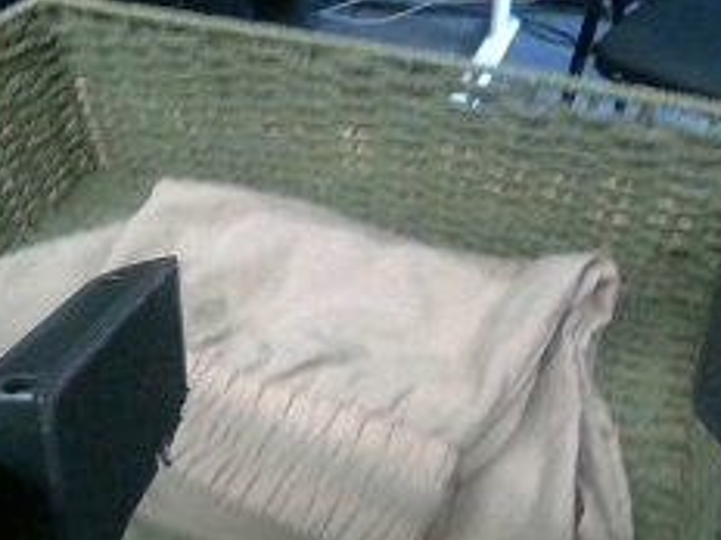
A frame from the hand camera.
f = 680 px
Operator: I want to know how far the cloth at pixel (337,364) is from the camera. Give it in cm.
Robot: It's 27.6 centimeters away.
Operator: I want to know how far the spot at pixel (542,364) is from the camera. Give it in cm.
Robot: It's 27.1 centimeters away.
Operator: I want to know how far the spot at pixel (657,373) is from the camera. Give it in cm.
Robot: It's 31.0 centimeters away.
Operator: I want to know how far the spot at pixel (672,538) is from the camera. Give it in cm.
Robot: It's 25.5 centimeters away.
